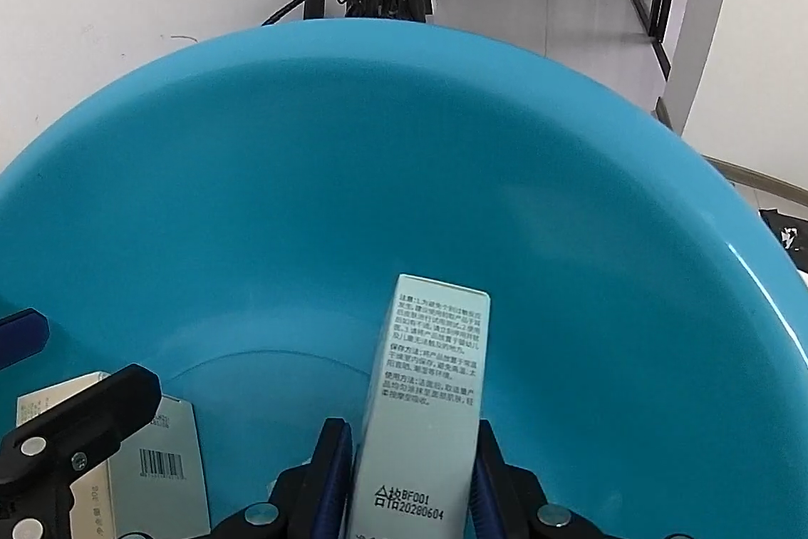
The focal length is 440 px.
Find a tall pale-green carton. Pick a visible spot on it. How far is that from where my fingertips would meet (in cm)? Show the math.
Where the fingertips would meet: at (404, 441), depth ≈ 12.9 cm
Tall pale-green carton: at (422, 435), depth ≈ 10.2 cm
Forward = object depth - fingertip depth = 10.2 - 12.9 = -2.7 cm
Right of the fingertips ≈ 0.4 cm
Down from the fingertips ≈ -0.9 cm
Total distance = √(forward² + right² + down²) = √((-2.7)² + 0.4² + (-0.9)²) = 2.9 cm
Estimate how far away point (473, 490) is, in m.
0.10
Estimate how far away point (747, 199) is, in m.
1.07
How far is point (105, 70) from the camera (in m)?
0.61
